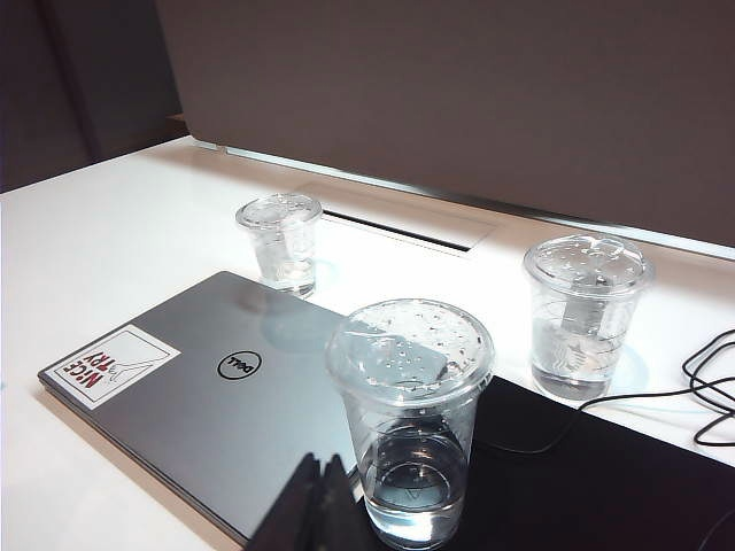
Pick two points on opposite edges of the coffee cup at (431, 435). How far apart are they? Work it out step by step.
Real size ≈ 15.1 cm
Endpoints: (395, 300), (456, 526)
Size in the image = √((456 − 395)² + (526 − 300)²) = 234 px
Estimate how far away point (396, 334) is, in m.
0.301
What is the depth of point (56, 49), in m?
3.064
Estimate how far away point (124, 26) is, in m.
3.322
